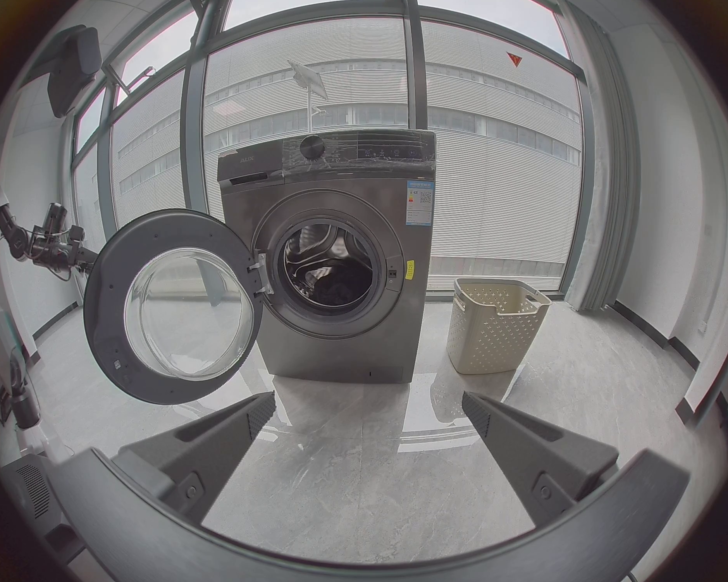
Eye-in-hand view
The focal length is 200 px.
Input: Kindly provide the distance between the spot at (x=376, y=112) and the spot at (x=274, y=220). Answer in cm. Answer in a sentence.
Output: A straight line from the spot at (x=376, y=112) to the spot at (x=274, y=220) would be 102.9 centimeters long.
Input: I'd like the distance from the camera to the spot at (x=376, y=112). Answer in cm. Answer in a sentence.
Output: The spot at (x=376, y=112) sits 95.2 centimeters from the camera.
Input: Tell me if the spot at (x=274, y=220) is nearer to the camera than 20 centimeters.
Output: no
